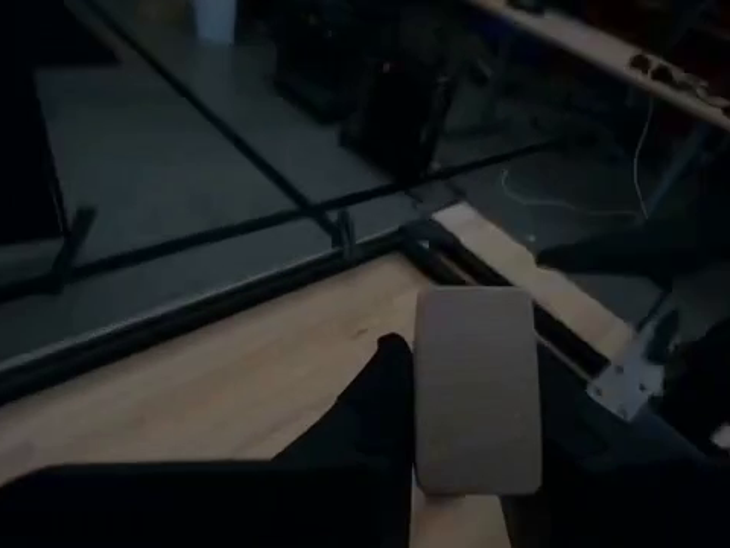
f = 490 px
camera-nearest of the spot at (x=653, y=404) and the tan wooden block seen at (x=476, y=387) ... tan wooden block seen at (x=476, y=387)
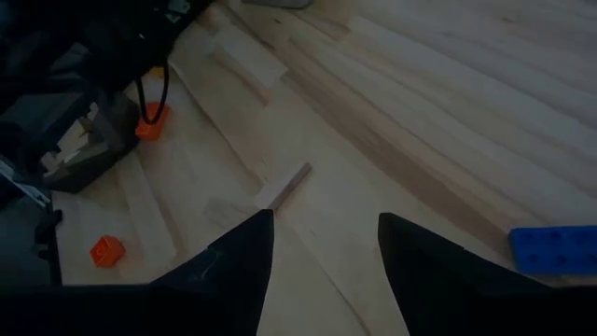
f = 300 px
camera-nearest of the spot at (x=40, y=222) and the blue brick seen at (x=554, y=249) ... blue brick seen at (x=554, y=249)
